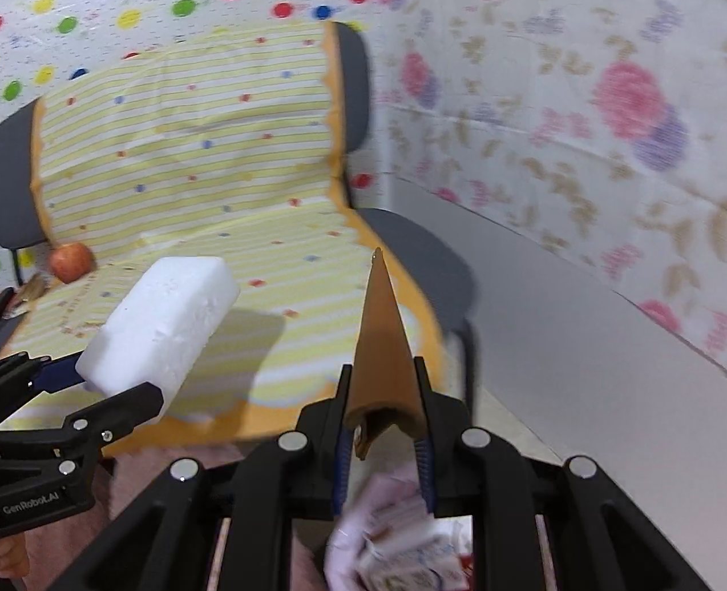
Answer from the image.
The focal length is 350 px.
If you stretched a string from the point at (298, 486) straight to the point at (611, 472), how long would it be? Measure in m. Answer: ~0.705 m
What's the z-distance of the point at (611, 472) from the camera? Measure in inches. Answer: I'd say 19.1 in.
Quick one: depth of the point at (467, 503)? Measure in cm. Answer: It's about 6.4 cm away.
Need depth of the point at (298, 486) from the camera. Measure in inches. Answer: The depth is 2.6 in.
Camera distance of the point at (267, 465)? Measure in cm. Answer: About 6.7 cm from the camera.
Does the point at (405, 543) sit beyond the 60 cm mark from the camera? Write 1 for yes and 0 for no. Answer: 0
